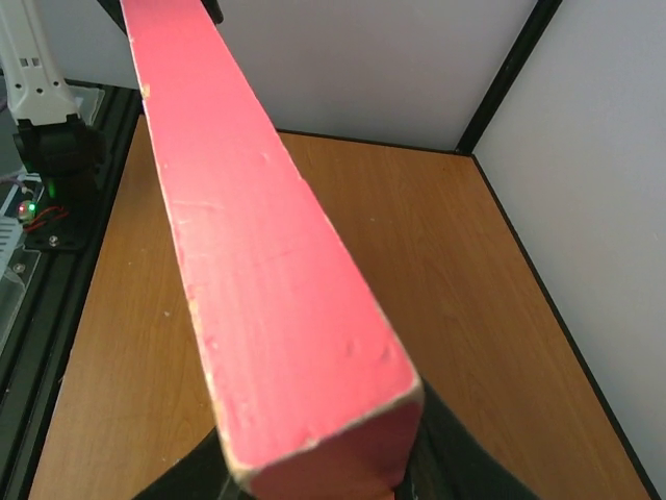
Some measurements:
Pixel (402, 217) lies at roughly 74.1 cm from the camera.
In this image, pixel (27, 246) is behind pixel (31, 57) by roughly 9.4 cm.
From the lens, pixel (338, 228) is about 68.5 cm away.
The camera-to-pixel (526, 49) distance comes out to 80.8 cm.
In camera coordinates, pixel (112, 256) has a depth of 54.7 cm.
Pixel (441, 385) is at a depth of 54.4 cm.
